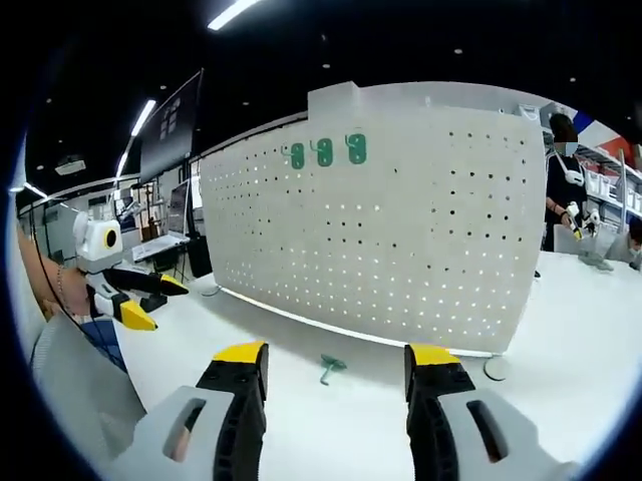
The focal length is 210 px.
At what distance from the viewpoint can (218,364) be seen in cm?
7.0

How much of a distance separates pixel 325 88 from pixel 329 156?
3.061 metres

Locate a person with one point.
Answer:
[562,190]

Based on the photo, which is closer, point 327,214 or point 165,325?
point 327,214

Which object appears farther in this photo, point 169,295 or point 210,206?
point 210,206

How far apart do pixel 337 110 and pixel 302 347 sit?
2.980 metres

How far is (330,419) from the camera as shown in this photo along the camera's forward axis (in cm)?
19.7

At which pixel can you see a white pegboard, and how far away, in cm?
(401, 220), 27.5 cm

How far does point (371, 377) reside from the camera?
26.5 centimetres

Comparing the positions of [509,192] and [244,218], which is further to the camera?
[244,218]

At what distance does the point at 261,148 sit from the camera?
1.159 feet

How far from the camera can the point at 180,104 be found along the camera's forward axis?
51.5cm

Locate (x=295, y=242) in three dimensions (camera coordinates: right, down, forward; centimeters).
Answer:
(-6.5, -0.7, 36.9)

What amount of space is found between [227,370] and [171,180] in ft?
19.376

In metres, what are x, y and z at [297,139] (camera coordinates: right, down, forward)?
(-0.058, -0.175, 0.314)

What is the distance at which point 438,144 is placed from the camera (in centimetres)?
22.4

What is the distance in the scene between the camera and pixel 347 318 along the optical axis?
36.0cm

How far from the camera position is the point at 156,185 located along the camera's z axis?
365.5 cm

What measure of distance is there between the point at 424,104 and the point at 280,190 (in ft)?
8.946
